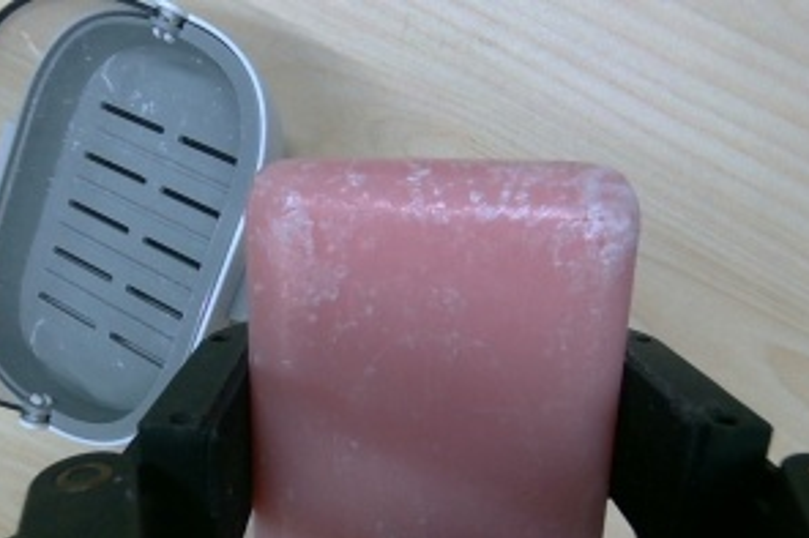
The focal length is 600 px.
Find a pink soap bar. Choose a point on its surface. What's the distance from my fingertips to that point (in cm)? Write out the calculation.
Where the fingertips would meet: pixel (420, 361), depth ≈ 11.2 cm
Pink soap bar: pixel (441, 269), depth ≈ 7.3 cm
Ahead = object depth − fingertip depth = 7.3 − 11.2 = -3.9 cm
Right of the fingertips ≈ 0.0 cm
Down from the fingertips ≈ -1.4 cm
Distance = √(ahead² + right² + down²) = √((-3.9)² + 0.0² + (-1.4)²) = 4.1 cm
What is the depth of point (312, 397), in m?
0.079
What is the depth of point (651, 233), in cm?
21.8
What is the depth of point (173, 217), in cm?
18.3
